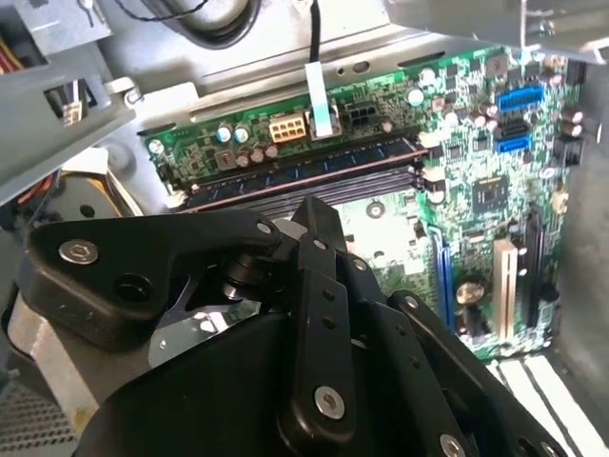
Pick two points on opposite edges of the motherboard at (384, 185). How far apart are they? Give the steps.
Real size: about 26.2 cm
Opposite edges: (147, 148), (564, 214)
Size in the image = sqrt((564 - 147)^2 + (214 - 148)^2) = 422 px
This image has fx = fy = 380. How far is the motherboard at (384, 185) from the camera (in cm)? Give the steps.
Distance = focal length * real size / size in the image = 380 * 26.2 / 422 = 23.6 cm
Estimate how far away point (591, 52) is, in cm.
7.2
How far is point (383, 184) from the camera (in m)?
0.224
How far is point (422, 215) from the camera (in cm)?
24.2
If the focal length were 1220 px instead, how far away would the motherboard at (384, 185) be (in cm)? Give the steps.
Distance = focal length * real size / size in the image = 1220 * 26.2 / 422 = 75.7 cm
